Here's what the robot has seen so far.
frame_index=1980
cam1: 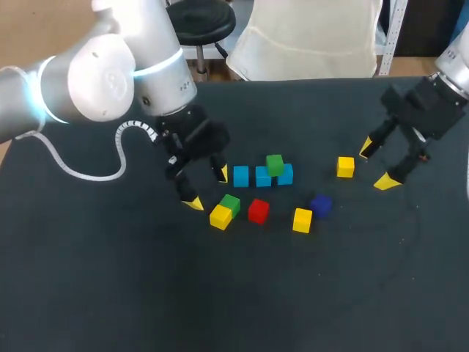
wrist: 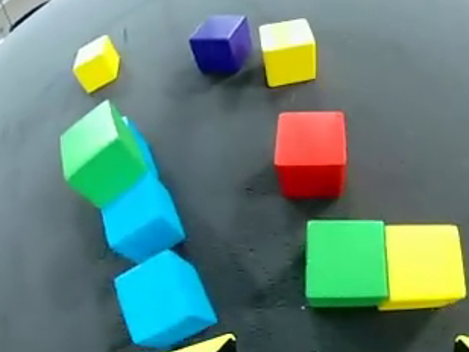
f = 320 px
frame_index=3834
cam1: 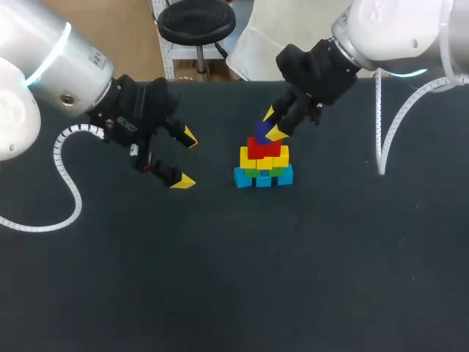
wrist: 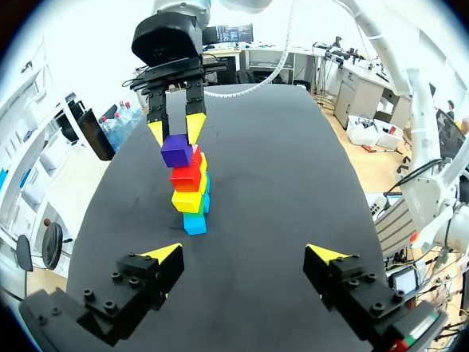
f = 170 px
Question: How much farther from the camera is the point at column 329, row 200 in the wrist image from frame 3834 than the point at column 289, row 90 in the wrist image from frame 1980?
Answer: 3.5 inches

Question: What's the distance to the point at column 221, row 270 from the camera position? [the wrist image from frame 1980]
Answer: 5.9 inches

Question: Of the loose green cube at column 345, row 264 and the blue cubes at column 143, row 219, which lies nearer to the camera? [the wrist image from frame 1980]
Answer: the loose green cube

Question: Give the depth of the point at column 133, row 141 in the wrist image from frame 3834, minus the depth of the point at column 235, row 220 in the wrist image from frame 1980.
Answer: 12.6 inches

